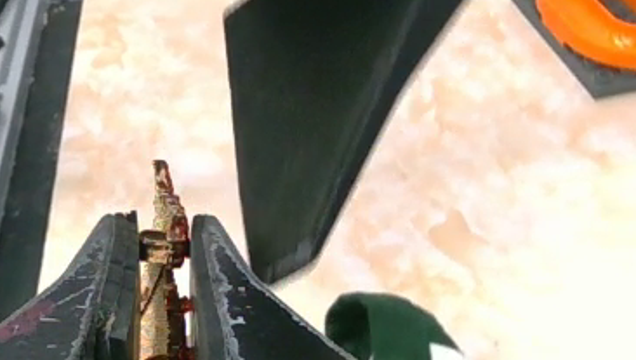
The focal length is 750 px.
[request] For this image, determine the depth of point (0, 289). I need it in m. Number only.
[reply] 0.433
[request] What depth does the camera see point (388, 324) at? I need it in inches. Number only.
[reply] 14.1
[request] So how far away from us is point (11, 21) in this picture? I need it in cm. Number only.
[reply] 61.0
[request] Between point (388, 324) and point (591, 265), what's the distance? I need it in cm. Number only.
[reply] 14.0
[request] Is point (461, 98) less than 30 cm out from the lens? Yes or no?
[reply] no
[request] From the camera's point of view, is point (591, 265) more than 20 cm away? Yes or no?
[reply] yes
